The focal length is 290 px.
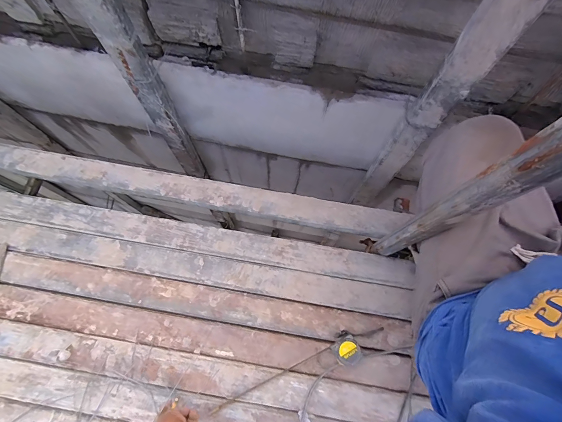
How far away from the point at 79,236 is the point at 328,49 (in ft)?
2.743

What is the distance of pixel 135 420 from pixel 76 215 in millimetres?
548

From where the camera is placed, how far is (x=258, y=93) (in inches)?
31.99

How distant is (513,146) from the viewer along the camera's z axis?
52.6cm

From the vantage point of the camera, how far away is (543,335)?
0.210 m

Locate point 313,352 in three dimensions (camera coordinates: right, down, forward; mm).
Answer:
(80, 350, 717)

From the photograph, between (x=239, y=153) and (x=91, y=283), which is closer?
(x=91, y=283)

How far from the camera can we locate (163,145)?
1.262 metres

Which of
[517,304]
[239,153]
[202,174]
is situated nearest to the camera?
[517,304]

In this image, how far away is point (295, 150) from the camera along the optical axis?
3.463ft

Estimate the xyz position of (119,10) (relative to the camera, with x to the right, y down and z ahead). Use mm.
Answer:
(-347, -429, 622)

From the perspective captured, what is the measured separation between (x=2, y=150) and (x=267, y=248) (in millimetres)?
862

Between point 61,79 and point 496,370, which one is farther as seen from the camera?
point 61,79

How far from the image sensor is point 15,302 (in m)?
0.742

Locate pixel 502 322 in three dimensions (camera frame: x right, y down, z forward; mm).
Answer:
(189, 95, 248)

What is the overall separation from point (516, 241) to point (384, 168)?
541mm

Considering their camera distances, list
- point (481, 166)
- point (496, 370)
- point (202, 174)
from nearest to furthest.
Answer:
point (496, 370)
point (481, 166)
point (202, 174)

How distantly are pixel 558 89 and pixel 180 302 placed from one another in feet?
3.619

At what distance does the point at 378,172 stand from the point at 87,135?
1.291 meters

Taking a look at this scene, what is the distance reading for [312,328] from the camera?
0.735 metres

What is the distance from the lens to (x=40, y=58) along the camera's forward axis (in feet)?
2.825

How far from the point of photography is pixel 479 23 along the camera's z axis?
0.481 meters

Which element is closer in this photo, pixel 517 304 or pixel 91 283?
pixel 517 304
